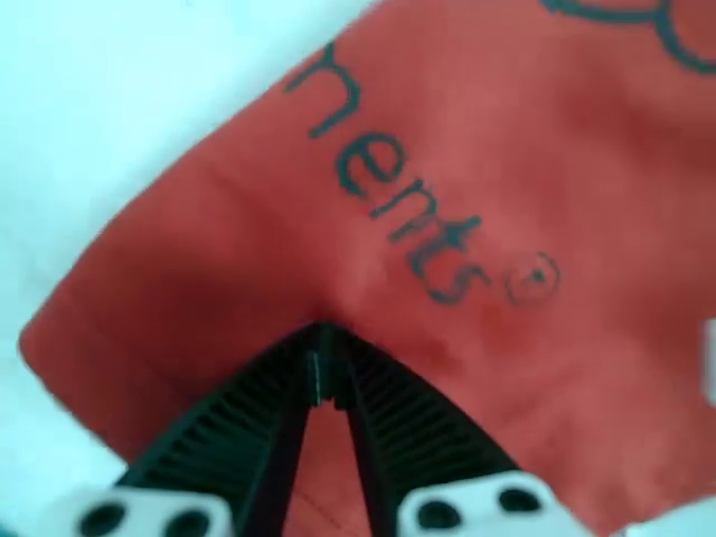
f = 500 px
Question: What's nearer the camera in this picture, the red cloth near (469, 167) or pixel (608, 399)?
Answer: The nearer one is the red cloth near (469, 167).

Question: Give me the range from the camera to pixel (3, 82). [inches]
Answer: Estimated at 3.9 inches.

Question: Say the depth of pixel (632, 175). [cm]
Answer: Depth: 11.2 centimeters.

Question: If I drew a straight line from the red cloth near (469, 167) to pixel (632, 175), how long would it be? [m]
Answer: About 0.037 meters.

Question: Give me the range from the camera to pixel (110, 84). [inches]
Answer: Somewhere near 3.9 inches.

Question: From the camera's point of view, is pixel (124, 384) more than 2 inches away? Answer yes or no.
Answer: Yes

